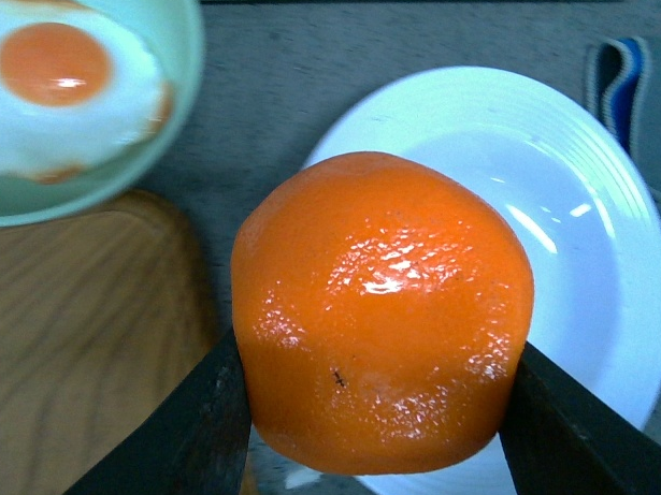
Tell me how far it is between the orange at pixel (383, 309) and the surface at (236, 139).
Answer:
163 millimetres
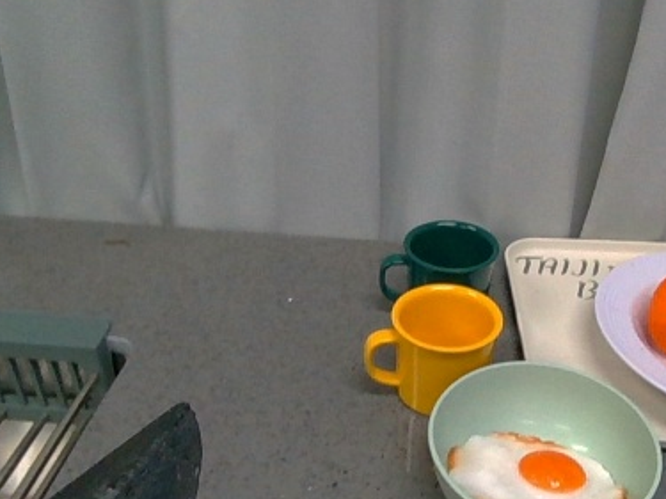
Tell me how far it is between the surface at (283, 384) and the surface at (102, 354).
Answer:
152 millimetres
